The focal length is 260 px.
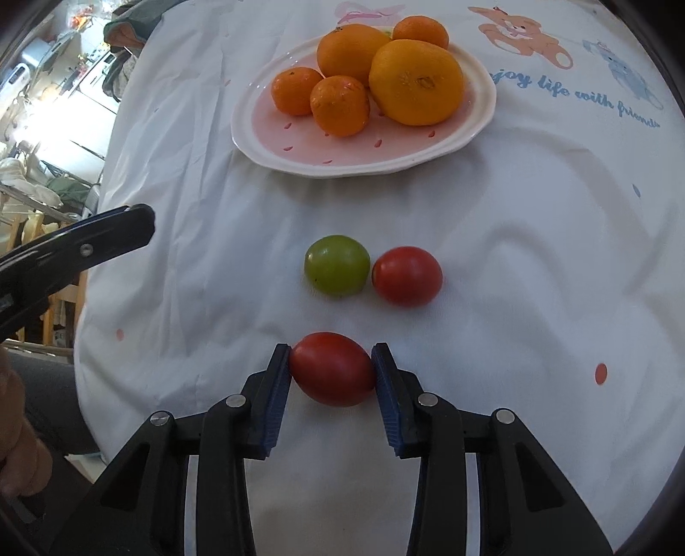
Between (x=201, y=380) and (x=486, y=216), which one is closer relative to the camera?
(x=486, y=216)

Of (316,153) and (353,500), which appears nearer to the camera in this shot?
(353,500)

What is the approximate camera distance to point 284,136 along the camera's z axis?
6.96 inches

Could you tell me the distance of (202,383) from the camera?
143 mm

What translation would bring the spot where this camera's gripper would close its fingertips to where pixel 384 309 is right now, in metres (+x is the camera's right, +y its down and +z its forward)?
(0.025, -0.024, 0.001)

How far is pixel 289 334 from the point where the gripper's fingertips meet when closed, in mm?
29

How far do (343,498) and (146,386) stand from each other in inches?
6.09

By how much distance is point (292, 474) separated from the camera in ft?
0.38

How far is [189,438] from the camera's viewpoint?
61 millimetres

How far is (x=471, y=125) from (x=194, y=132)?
0.24 m

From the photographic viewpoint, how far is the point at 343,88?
0.434ft

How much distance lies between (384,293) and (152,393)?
0.567 ft

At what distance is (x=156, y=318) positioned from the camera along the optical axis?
165 mm

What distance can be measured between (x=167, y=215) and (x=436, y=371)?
0.716 feet

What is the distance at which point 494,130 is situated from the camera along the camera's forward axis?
0.12 m

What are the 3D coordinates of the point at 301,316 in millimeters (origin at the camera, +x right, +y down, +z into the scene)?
(-17, 18, 143)

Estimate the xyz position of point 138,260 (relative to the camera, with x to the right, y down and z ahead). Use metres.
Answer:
(-0.164, -0.020, 0.179)

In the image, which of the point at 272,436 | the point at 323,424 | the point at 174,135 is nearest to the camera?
the point at 272,436

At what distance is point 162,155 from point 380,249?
23.3 cm

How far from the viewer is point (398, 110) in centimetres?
13.3

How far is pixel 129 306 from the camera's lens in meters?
0.17

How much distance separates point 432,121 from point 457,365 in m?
0.14

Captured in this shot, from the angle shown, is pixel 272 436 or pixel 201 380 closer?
pixel 272 436

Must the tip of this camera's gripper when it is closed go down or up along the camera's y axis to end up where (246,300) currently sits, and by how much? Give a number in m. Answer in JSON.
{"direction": "up", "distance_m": 0.027}

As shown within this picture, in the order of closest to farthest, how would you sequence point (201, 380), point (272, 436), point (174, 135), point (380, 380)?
point (272, 436), point (380, 380), point (201, 380), point (174, 135)

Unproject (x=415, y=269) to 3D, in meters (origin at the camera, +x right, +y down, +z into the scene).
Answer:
(0.037, -0.007, 0.113)

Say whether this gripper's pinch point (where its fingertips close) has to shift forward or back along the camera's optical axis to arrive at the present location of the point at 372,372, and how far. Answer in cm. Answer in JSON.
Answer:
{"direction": "back", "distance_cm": 2.2}
